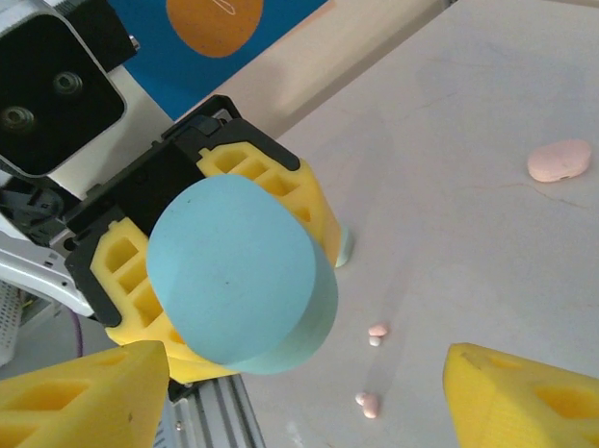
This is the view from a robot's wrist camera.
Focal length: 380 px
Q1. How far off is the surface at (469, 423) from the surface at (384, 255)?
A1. 396 millimeters

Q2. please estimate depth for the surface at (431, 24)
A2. 717 millimeters

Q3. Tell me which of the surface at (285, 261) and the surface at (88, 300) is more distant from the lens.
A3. The surface at (88, 300)

